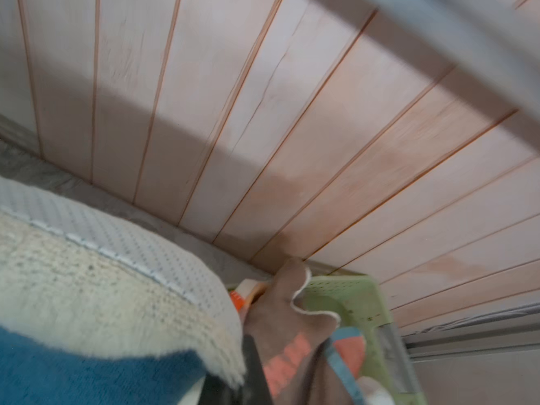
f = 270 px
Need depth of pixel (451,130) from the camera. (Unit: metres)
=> Roughly 0.268 m
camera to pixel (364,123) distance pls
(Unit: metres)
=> Roughly 0.274 m
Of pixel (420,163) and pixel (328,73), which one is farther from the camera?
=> Pixel (420,163)
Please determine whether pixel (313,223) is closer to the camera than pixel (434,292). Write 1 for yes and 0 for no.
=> 1
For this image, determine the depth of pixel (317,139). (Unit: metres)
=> Roughly 0.292 m
